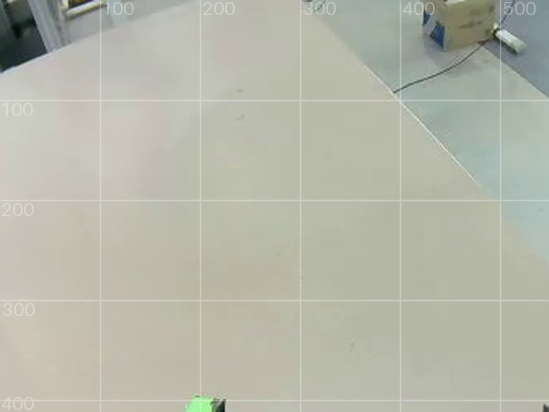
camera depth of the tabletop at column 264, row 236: 59.7 cm
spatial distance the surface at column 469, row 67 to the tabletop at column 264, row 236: 199.4 cm
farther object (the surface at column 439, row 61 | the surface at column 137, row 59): The surface at column 439, row 61
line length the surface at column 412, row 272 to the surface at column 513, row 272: 9.8 cm
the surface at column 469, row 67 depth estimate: 230.5 cm
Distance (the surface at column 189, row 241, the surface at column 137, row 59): 41.0 cm
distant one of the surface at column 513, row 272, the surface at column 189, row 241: The surface at column 189, row 241
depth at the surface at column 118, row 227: 64.3 cm
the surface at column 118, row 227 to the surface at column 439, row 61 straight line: 203.5 cm
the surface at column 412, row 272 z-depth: 53.7 cm
